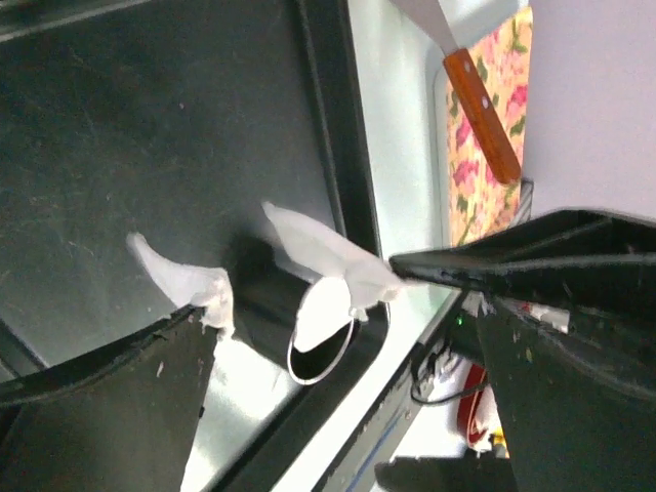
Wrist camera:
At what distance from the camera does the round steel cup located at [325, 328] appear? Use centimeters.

31 cm

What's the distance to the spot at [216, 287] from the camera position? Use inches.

6 in

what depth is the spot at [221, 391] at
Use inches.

12 in

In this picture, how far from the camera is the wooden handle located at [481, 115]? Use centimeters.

34 cm

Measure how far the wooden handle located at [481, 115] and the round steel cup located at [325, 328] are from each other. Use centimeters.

20 cm

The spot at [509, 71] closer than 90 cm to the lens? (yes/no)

yes

